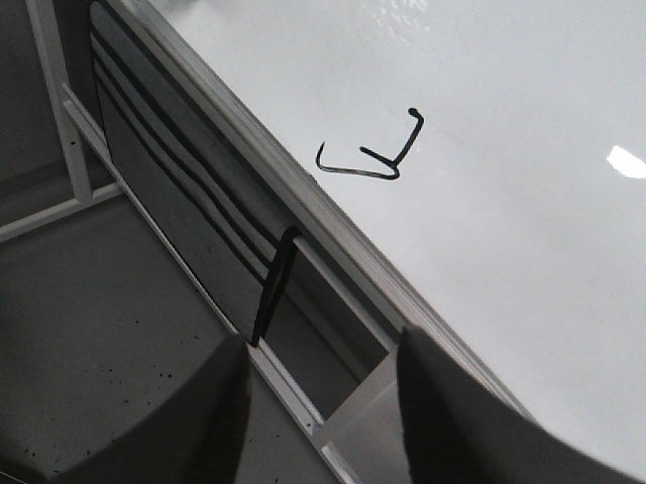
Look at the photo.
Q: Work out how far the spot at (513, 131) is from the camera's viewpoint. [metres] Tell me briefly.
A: About 0.286 m from the camera.
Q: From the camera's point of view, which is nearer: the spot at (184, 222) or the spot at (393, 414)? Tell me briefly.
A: The spot at (393, 414), I think.
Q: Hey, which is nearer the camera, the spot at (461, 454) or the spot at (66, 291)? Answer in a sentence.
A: The closer one is the spot at (461, 454).
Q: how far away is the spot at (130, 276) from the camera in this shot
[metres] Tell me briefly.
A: Roughly 1.158 m.
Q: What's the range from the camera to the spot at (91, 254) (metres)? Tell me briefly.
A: Estimated at 1.168 m.
